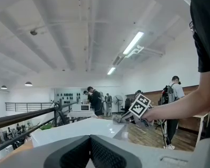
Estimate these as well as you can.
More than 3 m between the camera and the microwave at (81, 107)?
no

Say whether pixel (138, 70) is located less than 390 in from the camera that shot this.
yes

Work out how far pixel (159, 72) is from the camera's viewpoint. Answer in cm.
Roughly 338.7 cm from the viewpoint.

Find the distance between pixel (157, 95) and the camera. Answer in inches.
135.0 in, roughly.

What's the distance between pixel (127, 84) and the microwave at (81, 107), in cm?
Around 417.2 cm.

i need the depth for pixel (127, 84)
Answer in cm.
Depth: 589.6 cm.

